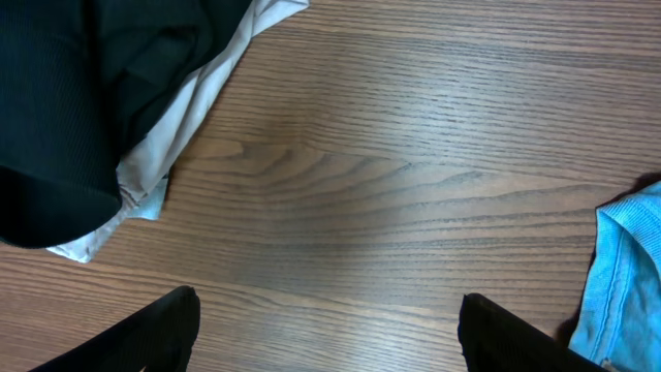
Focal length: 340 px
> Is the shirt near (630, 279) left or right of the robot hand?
right
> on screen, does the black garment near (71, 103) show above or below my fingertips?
above
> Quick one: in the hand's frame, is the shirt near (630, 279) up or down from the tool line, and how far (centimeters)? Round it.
down: 10 centimeters
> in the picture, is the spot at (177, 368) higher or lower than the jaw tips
lower
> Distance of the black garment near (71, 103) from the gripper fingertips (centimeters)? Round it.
approx. 14 centimeters
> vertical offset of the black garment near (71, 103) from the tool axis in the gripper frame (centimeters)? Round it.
up: 4 centimeters
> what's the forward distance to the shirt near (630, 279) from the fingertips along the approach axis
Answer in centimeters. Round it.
approx. 13 centimeters
